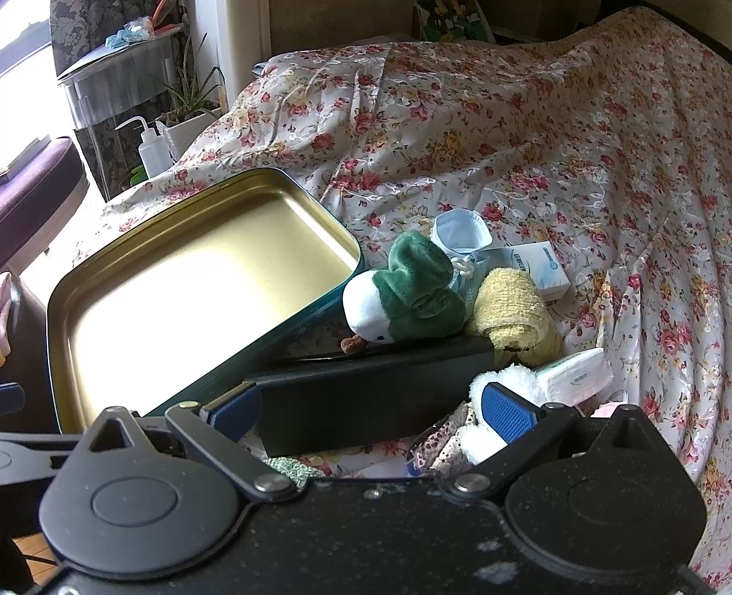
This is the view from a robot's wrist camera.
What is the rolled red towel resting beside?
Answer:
The rolled towel is yellow, not red; it is beside a green and white plush item.
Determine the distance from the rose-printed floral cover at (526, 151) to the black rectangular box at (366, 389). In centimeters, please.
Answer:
36.0cm
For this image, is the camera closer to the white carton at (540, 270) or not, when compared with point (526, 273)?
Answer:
no
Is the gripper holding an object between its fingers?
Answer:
No, it is not.
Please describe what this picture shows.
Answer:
A robotic gripper is positioned above a floral-covered surface holding a large tray, a black box, a plush item, a rolled towel and various small items, with a plant and a white bottle in the background.
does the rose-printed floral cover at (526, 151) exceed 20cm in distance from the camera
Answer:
yes
